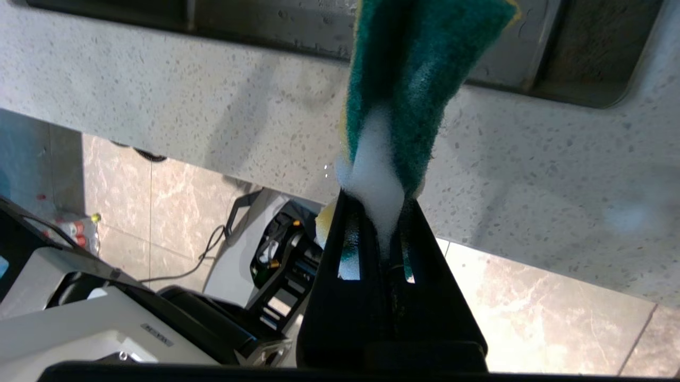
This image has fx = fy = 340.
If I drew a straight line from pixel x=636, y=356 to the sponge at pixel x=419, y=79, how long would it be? 1373 mm
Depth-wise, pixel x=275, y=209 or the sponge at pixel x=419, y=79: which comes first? the sponge at pixel x=419, y=79
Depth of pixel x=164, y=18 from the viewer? 450 mm
